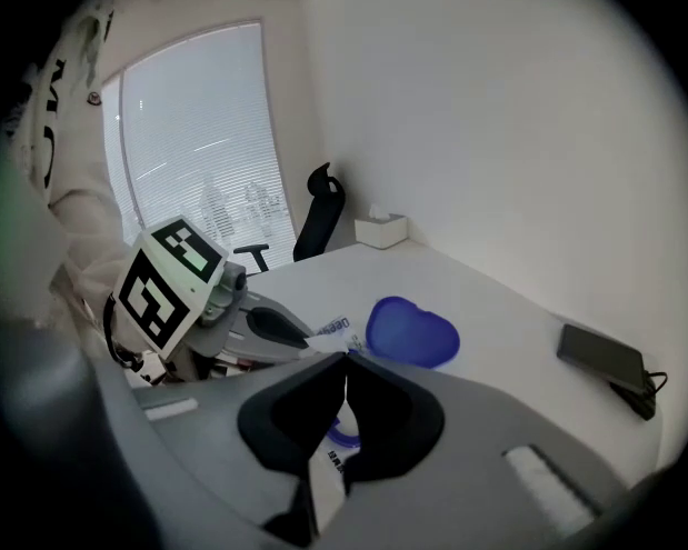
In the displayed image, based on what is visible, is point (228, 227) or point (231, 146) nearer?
point (231, 146)

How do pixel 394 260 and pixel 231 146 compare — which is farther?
pixel 231 146

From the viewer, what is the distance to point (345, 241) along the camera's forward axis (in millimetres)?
1073

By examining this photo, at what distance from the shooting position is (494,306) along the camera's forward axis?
9.01 inches

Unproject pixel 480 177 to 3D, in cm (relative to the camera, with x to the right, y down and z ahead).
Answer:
(25.5, -18.3, 23.1)

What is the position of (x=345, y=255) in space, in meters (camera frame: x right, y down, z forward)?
(0.003, -0.057, 0.471)

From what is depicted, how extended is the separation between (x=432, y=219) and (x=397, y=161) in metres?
0.206

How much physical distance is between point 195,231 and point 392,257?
15.65 inches

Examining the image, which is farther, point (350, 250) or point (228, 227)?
point (228, 227)

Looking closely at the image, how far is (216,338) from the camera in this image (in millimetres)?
108

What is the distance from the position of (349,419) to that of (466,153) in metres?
0.461

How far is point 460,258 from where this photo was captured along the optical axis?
1.145ft

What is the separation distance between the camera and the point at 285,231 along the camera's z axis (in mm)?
1190

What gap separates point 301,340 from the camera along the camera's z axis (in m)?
0.177

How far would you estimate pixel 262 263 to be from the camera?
1057 mm

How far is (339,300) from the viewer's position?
0.313m

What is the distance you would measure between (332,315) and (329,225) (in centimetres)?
52.3

